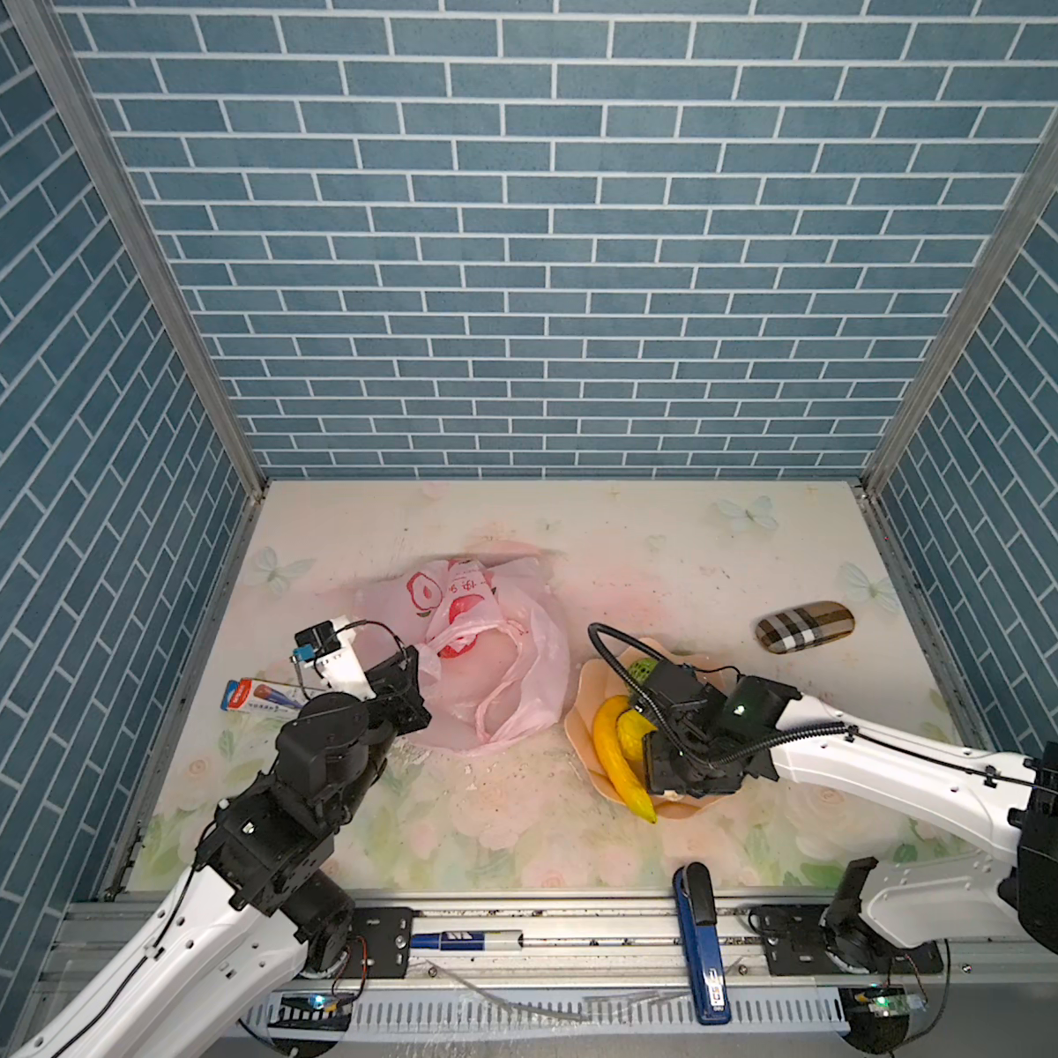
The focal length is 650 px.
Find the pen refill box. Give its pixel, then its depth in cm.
(236, 693), 94.1 cm
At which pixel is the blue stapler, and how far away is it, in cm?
(694, 881), 76.4 cm
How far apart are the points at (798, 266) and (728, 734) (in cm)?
71.5
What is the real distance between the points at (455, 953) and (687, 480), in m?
0.868
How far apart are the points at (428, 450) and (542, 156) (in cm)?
55.0
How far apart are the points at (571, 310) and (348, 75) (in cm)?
41.0
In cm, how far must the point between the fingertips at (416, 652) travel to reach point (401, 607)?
18.7
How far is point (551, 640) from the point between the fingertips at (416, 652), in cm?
20.3
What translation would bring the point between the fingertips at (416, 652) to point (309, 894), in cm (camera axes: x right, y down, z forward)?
-9.4, 23.3, -7.9
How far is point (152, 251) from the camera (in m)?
0.904
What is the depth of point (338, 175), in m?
0.848
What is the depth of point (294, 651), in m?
0.615
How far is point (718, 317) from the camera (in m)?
1.010
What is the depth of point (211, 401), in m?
1.104
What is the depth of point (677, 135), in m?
0.810
